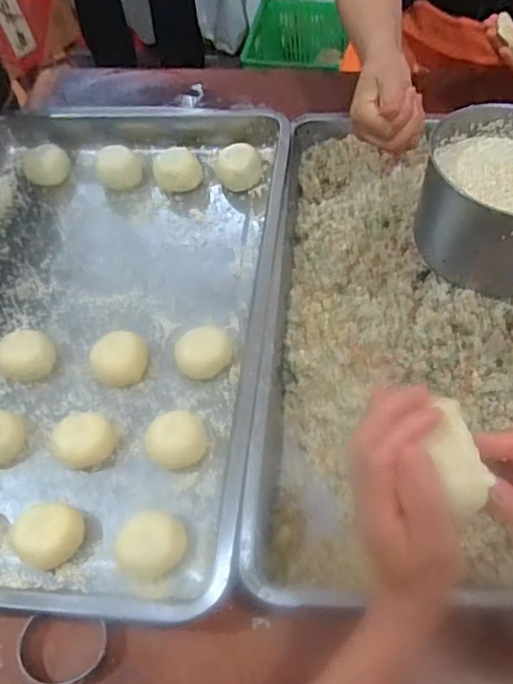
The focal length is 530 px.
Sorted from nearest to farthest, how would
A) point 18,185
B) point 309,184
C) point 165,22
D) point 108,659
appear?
1. point 108,659
2. point 309,184
3. point 18,185
4. point 165,22

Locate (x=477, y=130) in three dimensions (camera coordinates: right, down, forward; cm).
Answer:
(18.6, -17.2, 46.4)

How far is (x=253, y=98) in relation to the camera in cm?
86.0

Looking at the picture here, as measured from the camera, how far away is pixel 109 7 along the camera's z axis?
1.847 meters

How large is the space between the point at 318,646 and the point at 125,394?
11.89 inches

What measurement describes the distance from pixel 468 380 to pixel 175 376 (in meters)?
0.287

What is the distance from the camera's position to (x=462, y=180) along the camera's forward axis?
439 mm

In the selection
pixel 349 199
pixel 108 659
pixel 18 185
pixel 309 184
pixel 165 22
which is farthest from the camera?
pixel 165 22

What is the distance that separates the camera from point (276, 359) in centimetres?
51.7

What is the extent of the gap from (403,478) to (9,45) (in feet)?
6.100

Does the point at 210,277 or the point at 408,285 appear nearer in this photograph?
the point at 408,285

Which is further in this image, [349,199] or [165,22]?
[165,22]

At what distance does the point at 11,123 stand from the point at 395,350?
2.188 ft

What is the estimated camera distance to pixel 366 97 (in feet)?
1.945

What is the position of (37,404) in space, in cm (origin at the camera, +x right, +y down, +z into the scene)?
(-21.3, 6.8, 56.5)

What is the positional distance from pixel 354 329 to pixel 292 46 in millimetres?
1693

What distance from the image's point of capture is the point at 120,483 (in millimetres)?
497

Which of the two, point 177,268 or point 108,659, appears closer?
point 108,659

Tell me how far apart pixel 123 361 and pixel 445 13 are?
2.306 ft

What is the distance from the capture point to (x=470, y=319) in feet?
1.368

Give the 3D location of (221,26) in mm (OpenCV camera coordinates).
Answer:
(-94, -1036, 2088)

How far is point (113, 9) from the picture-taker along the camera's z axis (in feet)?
6.069

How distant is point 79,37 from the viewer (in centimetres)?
189.2
